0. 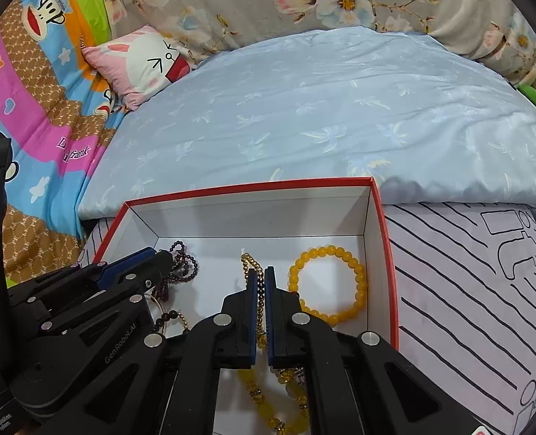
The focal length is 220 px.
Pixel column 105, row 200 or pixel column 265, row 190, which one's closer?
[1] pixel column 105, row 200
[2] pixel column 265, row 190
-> [2] pixel column 265, row 190
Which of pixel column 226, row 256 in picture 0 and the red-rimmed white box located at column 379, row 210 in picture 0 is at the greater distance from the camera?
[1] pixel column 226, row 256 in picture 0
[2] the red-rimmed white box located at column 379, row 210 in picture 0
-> [1] pixel column 226, row 256 in picture 0
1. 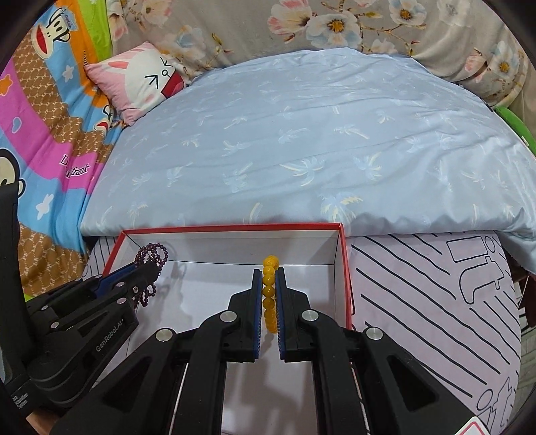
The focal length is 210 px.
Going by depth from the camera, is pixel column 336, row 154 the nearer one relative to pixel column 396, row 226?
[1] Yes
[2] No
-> [2] No
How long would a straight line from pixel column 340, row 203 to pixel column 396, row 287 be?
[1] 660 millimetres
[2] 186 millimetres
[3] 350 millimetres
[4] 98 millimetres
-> [4] 98 millimetres
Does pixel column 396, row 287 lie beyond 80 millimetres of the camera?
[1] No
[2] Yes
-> [2] Yes
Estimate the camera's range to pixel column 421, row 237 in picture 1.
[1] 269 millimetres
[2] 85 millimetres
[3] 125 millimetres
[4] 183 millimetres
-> [4] 183 millimetres
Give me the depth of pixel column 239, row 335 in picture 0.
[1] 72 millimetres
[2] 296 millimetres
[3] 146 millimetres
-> [1] 72 millimetres
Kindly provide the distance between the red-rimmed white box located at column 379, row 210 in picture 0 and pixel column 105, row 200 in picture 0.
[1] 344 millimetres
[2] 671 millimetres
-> [1] 344 millimetres
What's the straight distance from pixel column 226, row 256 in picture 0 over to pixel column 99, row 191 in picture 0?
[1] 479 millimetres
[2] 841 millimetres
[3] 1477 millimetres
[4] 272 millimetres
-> [4] 272 millimetres
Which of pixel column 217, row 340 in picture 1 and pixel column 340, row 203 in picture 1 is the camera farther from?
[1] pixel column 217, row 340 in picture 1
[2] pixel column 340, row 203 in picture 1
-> [2] pixel column 340, row 203 in picture 1
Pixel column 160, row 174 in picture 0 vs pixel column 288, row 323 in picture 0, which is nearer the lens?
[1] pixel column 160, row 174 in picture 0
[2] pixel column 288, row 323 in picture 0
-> [2] pixel column 288, row 323 in picture 0
